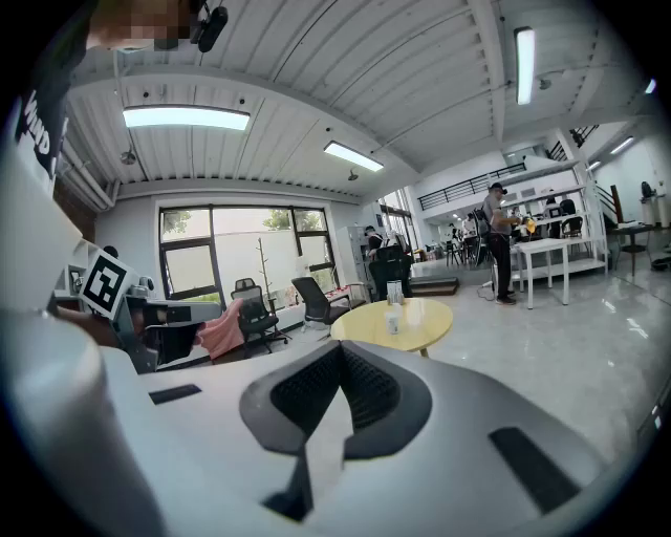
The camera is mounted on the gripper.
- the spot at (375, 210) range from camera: 17 feet
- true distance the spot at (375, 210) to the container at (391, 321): 17 feet
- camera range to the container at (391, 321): 2 feet
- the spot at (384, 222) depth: 17 feet
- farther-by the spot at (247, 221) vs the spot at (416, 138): 2 feet
